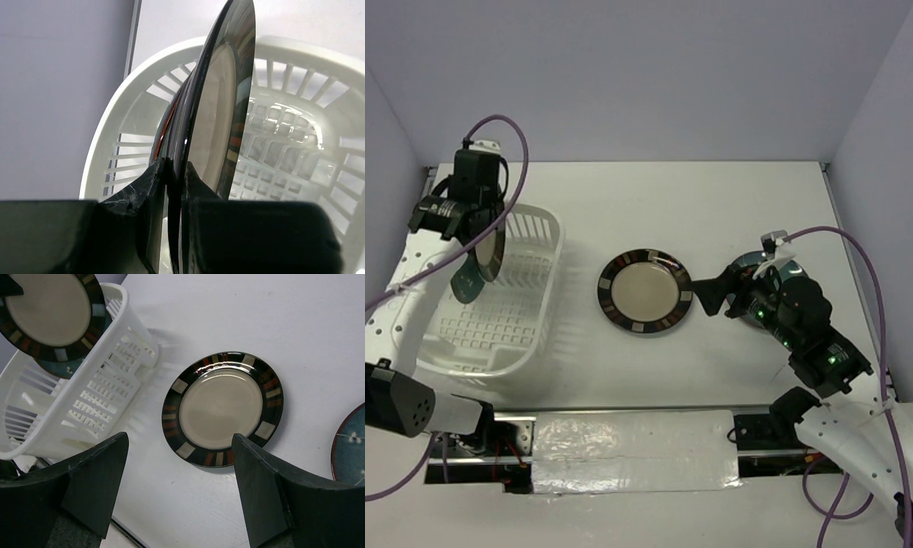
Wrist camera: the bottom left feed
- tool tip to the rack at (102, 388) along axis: 24 cm.
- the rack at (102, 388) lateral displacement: Left by 17 cm.
